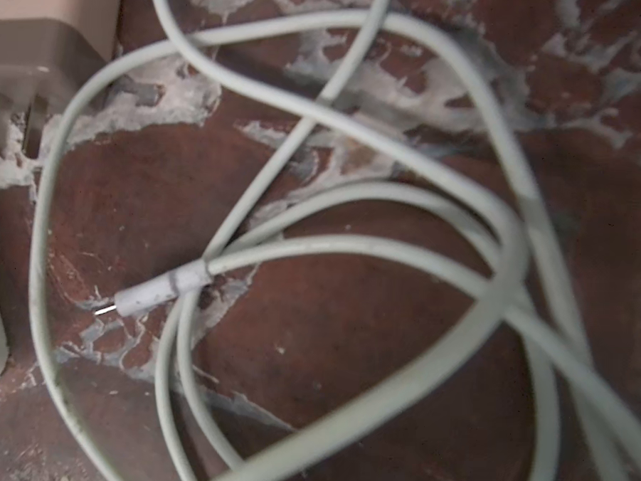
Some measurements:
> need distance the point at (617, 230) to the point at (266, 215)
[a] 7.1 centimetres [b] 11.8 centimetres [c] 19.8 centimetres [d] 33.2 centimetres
a
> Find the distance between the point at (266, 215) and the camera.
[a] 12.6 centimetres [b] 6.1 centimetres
a
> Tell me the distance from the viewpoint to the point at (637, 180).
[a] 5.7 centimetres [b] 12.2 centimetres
b
